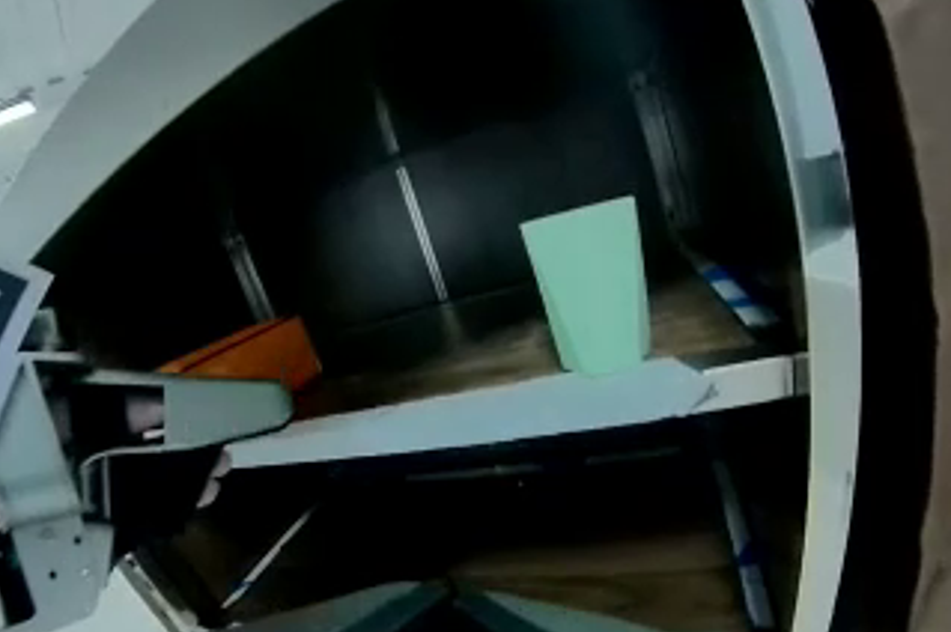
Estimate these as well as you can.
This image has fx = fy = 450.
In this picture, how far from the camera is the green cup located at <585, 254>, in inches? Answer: Around 8.9 in
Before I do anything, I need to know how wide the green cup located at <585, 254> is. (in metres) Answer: Around 0.056 m
